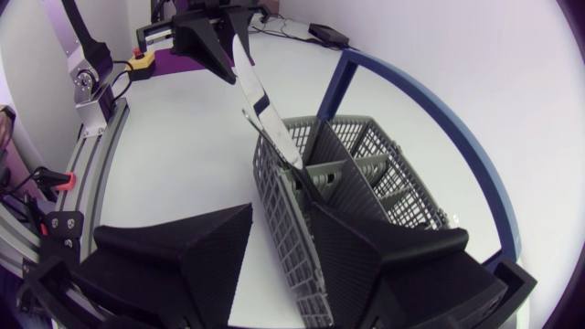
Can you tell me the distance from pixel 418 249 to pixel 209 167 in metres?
0.302

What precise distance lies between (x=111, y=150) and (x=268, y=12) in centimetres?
33.8

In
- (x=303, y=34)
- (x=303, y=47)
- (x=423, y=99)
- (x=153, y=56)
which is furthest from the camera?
(x=303, y=34)

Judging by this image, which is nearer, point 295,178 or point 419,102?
point 419,102

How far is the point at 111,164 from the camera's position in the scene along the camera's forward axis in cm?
26.9

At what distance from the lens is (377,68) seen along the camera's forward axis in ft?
0.434

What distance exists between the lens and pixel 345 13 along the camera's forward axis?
90.3 centimetres

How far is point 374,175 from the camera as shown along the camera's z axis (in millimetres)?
232

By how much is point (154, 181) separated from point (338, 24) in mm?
1179

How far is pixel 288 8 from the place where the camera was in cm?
158.0

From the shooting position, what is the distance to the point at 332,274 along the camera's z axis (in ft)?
0.282

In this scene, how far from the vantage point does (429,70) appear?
560mm

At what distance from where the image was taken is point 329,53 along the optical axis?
2.592 feet

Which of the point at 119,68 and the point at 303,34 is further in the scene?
the point at 119,68

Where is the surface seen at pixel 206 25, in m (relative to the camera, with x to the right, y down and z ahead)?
(-0.075, -0.124, 0.162)

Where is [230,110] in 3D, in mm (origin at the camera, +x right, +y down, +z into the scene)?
(-109, -90, 411)

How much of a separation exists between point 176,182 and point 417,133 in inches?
22.25

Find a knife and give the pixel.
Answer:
(259, 104)
